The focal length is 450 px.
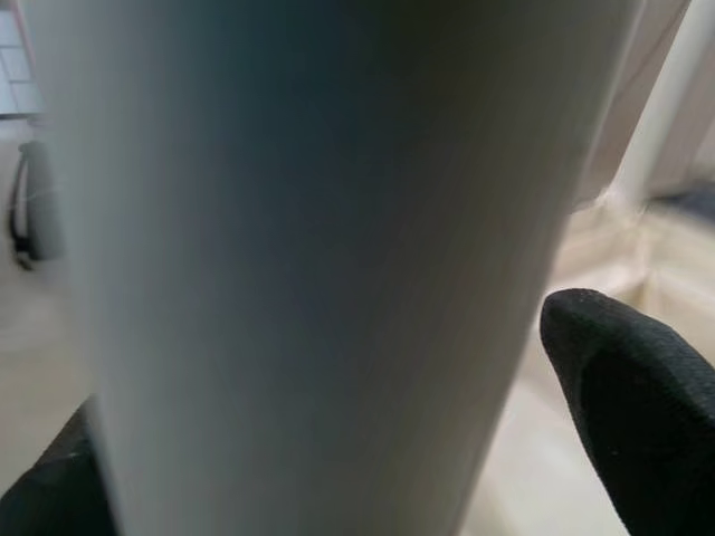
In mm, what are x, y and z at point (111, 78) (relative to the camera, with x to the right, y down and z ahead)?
(-33, -25, 61)

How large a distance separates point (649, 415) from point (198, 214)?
65mm

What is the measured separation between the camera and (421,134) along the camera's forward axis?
0.134ft

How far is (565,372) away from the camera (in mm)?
81

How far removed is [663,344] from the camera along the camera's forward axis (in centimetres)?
6.6

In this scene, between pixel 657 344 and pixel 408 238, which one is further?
pixel 657 344

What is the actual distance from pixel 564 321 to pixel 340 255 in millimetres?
57

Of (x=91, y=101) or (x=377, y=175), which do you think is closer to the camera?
(x=377, y=175)

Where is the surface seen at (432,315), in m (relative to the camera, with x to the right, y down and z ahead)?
(0.009, 0.006, 0.051)

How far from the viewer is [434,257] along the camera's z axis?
0.154 ft

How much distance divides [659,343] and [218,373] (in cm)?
6.2

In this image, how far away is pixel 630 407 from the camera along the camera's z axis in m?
0.065

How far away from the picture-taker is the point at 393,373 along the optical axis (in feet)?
0.185

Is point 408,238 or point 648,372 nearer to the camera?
point 408,238

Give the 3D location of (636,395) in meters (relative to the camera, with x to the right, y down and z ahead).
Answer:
(0.041, 0.019, 0.065)

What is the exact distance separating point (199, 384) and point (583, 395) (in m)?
0.061

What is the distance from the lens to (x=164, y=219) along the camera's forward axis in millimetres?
42

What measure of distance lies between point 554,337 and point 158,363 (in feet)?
0.229

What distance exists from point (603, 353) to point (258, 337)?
2.25 inches

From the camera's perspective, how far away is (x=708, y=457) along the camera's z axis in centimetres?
5.6

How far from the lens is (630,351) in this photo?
0.222ft
